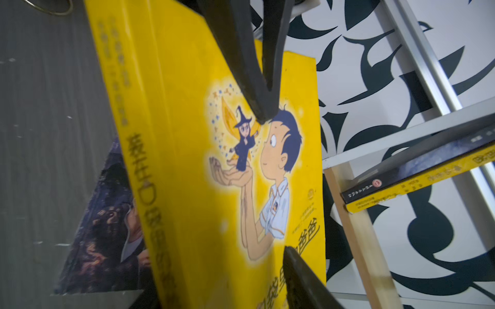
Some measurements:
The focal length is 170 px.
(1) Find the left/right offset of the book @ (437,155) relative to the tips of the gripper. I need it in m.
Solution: right by 0.193
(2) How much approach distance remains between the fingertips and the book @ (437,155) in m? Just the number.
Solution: 0.091
